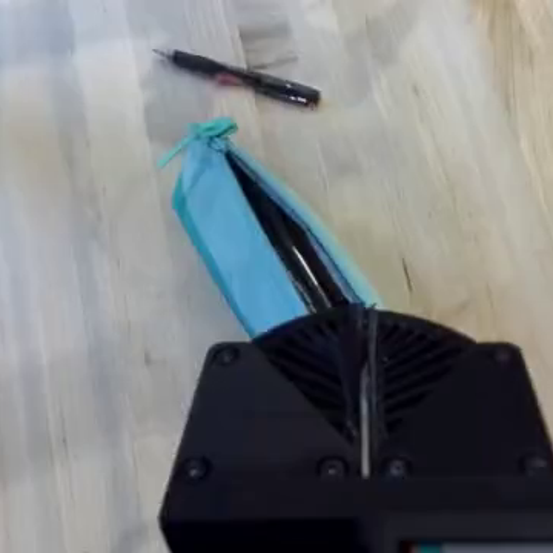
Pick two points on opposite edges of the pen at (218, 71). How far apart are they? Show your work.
Real size: about 14.6 cm
Edge pixels: (156, 53), (320, 101)
Apparent size = sqrt((320 - 156)^2 + (101 - 53)^2) = 171 px
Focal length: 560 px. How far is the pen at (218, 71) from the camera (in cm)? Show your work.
Distance from the camera = focal length * real size / apparent size = 560 * 14.6 / 171 = 47.8 cm
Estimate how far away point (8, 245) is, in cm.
42.2
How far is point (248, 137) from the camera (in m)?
0.477
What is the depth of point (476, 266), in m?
0.481
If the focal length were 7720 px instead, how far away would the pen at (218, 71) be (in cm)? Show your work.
Distance from the camera = focal length * real size / apparent size = 7720 * 14.6 / 171 = 659.1 cm
